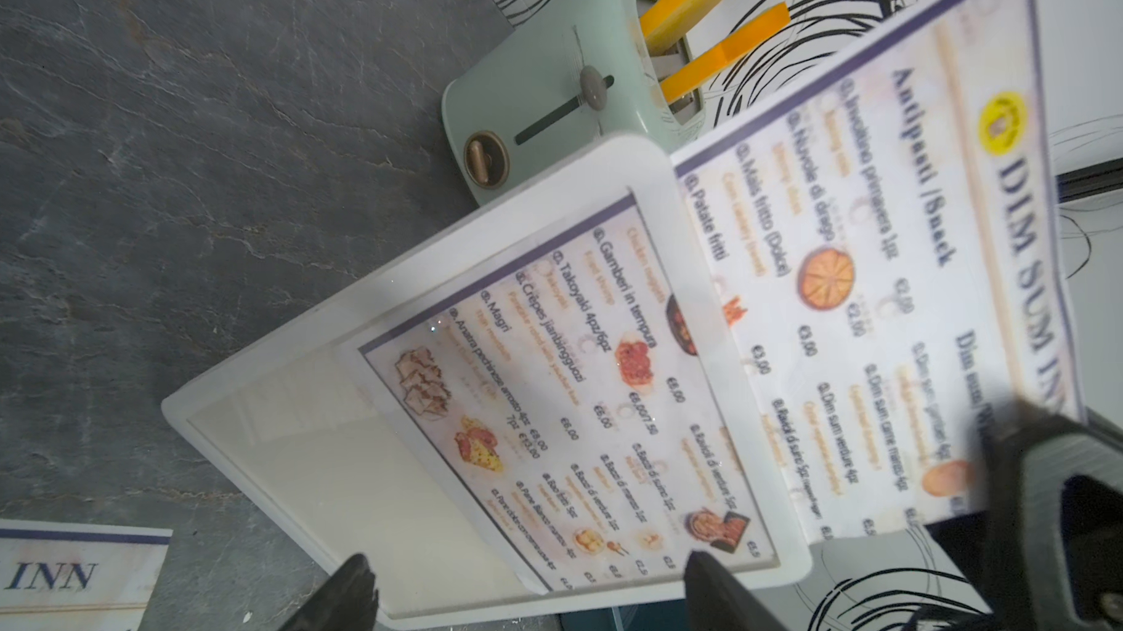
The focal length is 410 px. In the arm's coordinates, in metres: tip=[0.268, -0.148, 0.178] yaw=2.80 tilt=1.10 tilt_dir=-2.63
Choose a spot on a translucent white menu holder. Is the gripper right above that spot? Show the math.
Translucent white menu holder: pixel (298, 435)
Spot straight below the gripper: (261, 501)
Offset right in the image ≈ -0.007 m (measured parallel to the ground, though from here the point appears right of the landing spot)
Offset up in the image ≈ 0.026 m
Image right, in the arm's axes = (cos(yaw), sin(yaw)) = (cos(2.80), sin(2.80)) = (-0.942, 0.335)
Image up, in the arm's axes = (-sin(yaw), cos(yaw)) = (-0.335, -0.942)
Move = offset right × image right + offset up × image up = -0.007 × (-0.942, 0.335) + 0.026 × (-0.335, -0.942) = (-0.002, -0.027) m
Target = tip + move = (0.268, -0.148) + (-0.002, -0.027) = (0.266, -0.175) m
Length of the move = √((-0.002)² + (-0.027)²) = 0.027 m
Lined up (within 0.02 m)? 0.027 ≥ 0.02, so no
